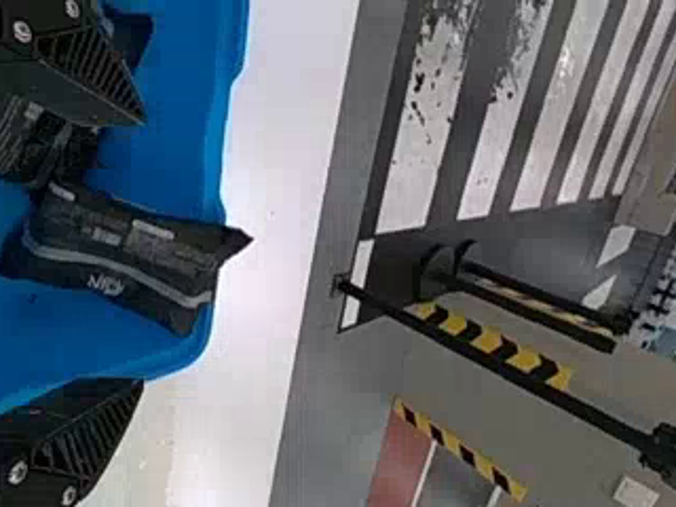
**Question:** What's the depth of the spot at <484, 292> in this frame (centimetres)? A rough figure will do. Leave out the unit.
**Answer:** 232

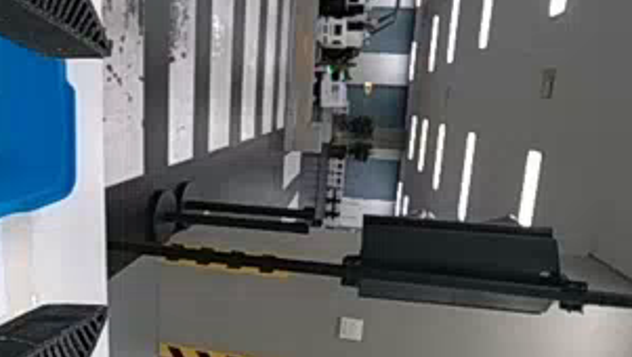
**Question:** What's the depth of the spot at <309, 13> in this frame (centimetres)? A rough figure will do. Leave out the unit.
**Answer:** 717

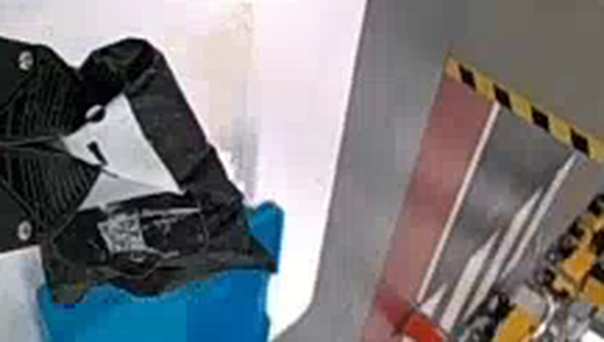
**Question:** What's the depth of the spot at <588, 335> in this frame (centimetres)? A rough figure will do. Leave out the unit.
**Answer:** 947

